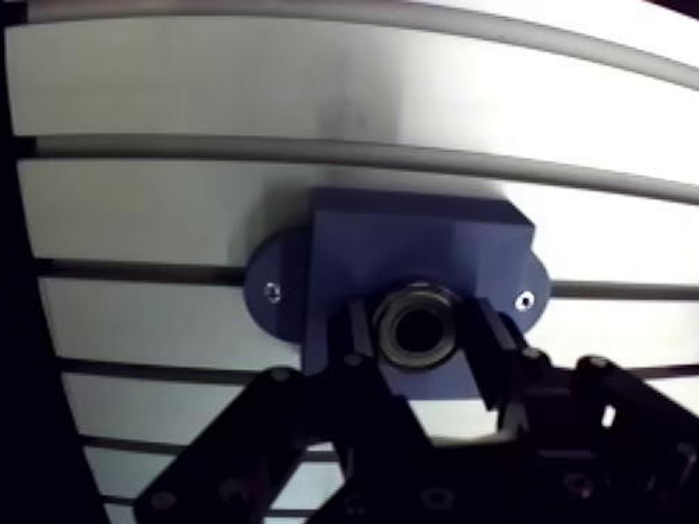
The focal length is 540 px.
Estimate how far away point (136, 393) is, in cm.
22.9
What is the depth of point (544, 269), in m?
0.20
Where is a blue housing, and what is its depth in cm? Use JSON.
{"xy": [423, 234], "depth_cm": 17.1}
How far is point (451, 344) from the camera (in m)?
0.18
